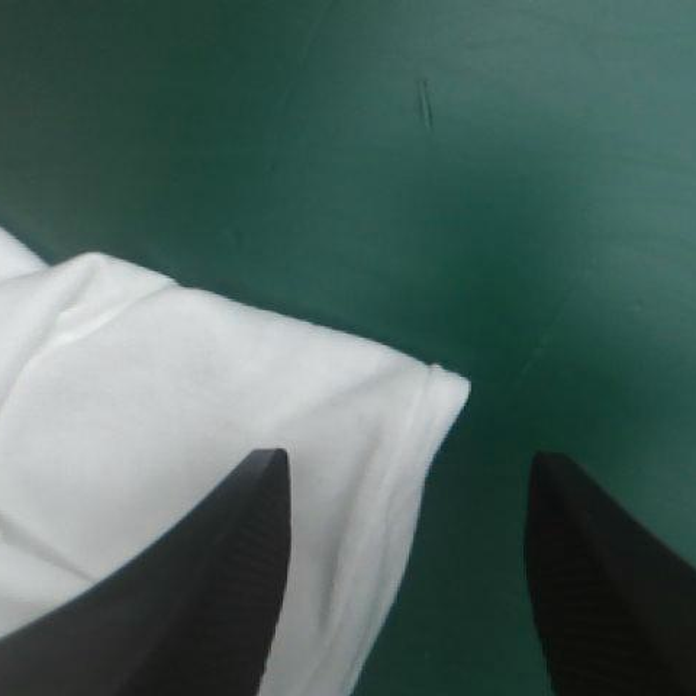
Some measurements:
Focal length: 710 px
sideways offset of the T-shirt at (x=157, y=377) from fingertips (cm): 5 left
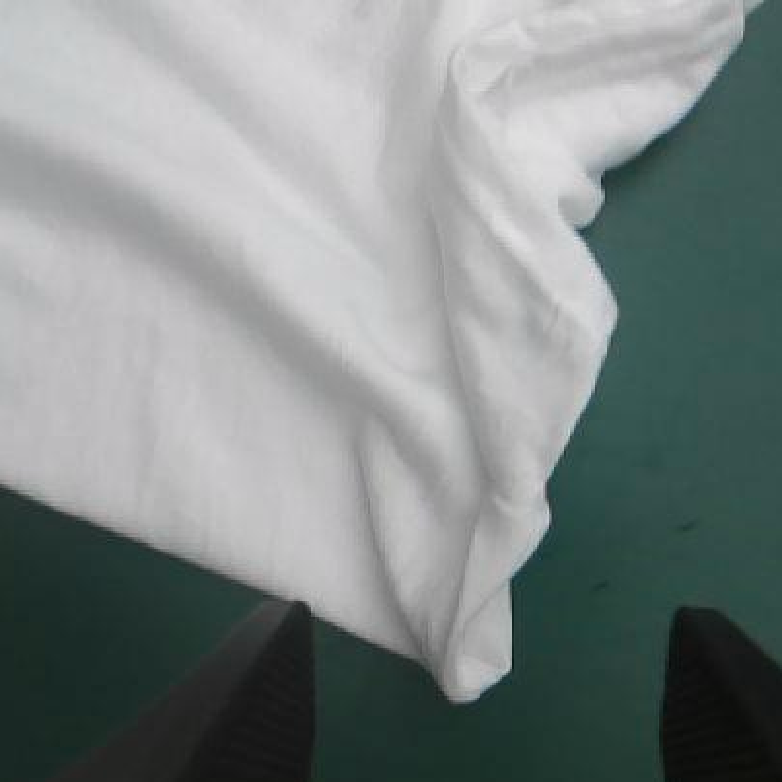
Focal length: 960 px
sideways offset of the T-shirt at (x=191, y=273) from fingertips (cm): 9 left
